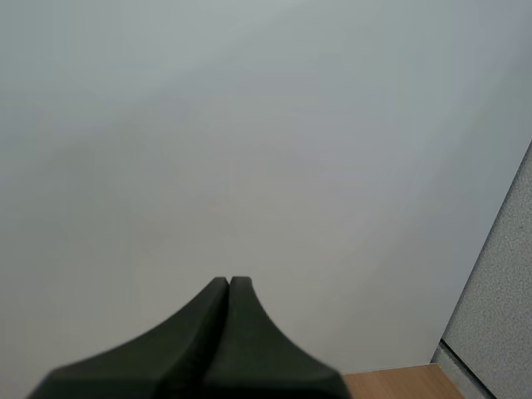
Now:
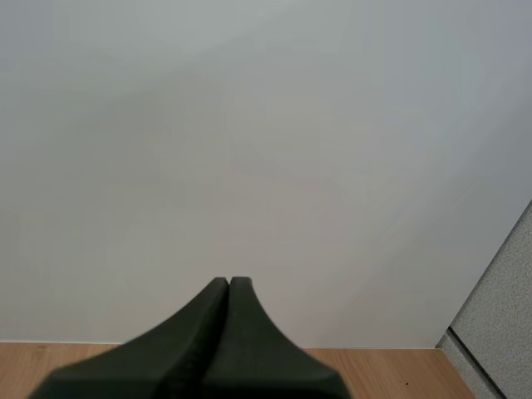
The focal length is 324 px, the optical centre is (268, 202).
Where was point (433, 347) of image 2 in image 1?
[428, 363]
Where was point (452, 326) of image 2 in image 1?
[444, 338]
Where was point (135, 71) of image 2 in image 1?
[90, 111]
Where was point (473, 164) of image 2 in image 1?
[441, 175]
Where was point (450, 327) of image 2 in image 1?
[442, 340]
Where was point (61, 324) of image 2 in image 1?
[29, 385]
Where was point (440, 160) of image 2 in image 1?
[408, 173]
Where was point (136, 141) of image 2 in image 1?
[97, 182]
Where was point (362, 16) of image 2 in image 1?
[314, 42]
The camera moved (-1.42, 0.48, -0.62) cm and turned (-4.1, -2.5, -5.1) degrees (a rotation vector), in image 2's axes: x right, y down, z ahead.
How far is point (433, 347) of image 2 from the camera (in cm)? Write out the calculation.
Same point in image 1: (428, 363)
Lens distortion: small
Without the rotation = (428, 363) rotated by (4.1, 2.5, 5.1) degrees = (426, 352)
Shift in x = 426 − 433 = -7 px, too small to triangulate
Depth by eye ≈ 49.6 cm
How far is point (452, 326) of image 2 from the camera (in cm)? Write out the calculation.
Same point in image 1: (444, 338)
Lens distortion: small
Without the rotation = (444, 338) rotated by (4.1, 2.5, 5.1) degrees = (445, 330)
Shift in x = 445 − 452 = -7 px, too small to triangulate
Depth by eye ≈ 48.2 cm
